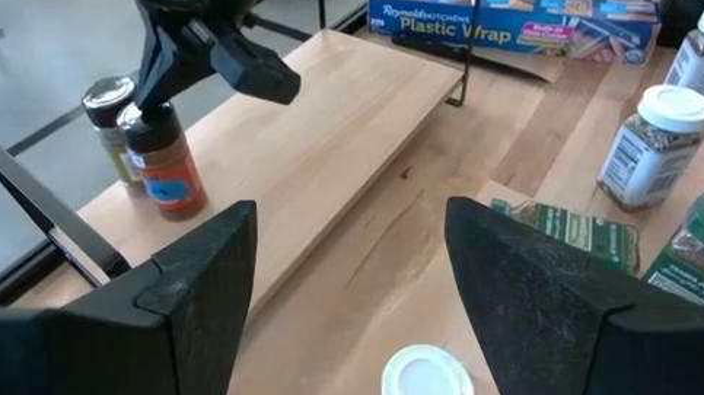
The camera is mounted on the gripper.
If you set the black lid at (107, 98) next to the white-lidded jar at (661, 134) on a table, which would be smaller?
black lid
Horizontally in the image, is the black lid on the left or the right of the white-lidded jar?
left
